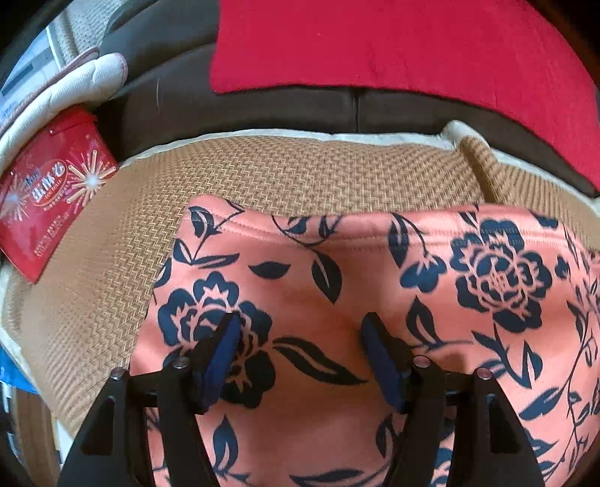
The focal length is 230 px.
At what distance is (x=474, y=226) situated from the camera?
0.125 m

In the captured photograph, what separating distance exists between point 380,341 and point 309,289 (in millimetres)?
54

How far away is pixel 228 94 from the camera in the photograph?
0.909ft

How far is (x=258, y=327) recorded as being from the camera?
4.80 inches

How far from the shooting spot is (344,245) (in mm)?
136

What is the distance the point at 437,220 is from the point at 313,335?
10.3 cm

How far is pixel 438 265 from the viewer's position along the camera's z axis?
0.402 ft

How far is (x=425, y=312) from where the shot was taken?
112mm

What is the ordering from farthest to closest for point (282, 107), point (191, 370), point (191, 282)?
point (282, 107) > point (191, 282) > point (191, 370)

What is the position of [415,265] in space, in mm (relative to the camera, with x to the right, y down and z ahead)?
(69, 4, 124)

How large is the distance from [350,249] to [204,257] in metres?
0.094

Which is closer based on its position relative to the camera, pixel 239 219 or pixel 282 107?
pixel 239 219

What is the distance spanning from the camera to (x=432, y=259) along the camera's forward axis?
0.406 ft

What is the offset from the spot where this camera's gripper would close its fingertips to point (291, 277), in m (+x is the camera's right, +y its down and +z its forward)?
(-0.004, -0.024, 0.004)

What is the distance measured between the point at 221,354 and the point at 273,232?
0.269ft

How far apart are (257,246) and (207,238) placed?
0.036 meters

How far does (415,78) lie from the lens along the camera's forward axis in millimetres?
209

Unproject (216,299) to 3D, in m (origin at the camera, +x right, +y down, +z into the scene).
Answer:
(-0.051, 0.025, 0.133)

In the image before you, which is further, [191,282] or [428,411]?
[191,282]

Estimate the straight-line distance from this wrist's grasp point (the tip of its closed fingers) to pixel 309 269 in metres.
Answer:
0.029

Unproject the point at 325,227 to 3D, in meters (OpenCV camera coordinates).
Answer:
(0.016, -0.018, 0.136)

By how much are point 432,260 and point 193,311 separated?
15.0cm

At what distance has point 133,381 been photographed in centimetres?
6.4

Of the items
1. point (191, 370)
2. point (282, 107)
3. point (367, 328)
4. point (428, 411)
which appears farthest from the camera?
point (282, 107)

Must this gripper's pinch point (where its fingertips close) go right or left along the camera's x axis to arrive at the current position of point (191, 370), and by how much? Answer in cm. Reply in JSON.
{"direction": "left", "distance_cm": 4.0}

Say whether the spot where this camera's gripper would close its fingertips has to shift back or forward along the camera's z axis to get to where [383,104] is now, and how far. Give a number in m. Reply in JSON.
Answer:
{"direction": "forward", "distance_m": 0.128}

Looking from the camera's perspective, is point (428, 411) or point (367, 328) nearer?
point (428, 411)
